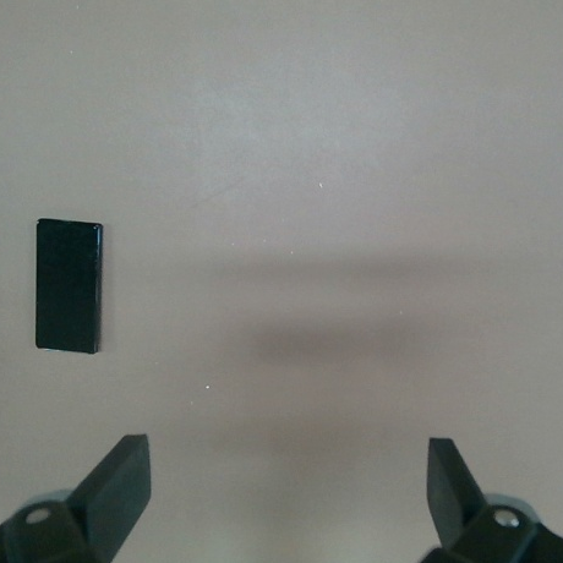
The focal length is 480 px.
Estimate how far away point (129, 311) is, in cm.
56.7
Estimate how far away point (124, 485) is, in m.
0.130
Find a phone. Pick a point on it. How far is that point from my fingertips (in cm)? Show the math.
Where the fingertips would meet: pixel (293, 448), depth ≈ 16.4 cm
Phone: pixel (67, 244), depth ≈ 54.8 cm
Ahead = object depth - fingertip depth = 54.8 - 16.4 = 38.4 cm
Right of the fingertips ≈ -28.8 cm
Down from the fingertips ≈ -9.7 cm
Straight-line distance = √(ahead² + right² + down²) = √(38.4² + (-28.8)² + (-9.7)²) = 49.0 cm
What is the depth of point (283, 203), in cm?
55.0
